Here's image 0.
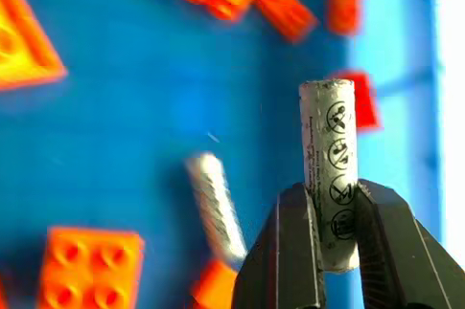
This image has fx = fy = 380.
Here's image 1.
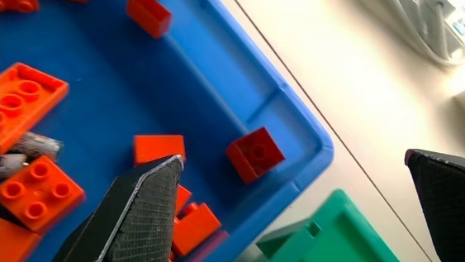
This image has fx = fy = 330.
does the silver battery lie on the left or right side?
Left

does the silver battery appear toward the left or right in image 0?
Right

